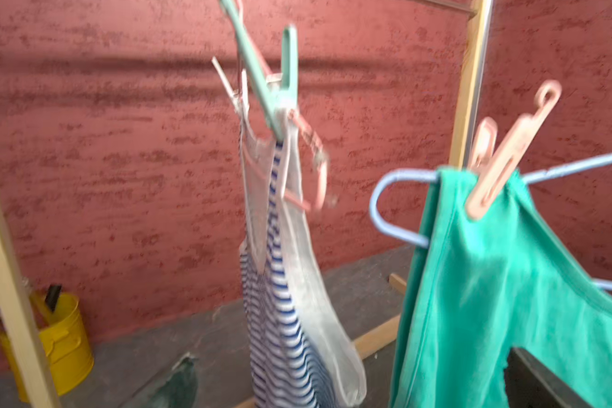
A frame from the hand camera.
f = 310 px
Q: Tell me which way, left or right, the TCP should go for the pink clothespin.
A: Right.
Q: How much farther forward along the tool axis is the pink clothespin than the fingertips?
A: Approximately 9.2 centimeters.
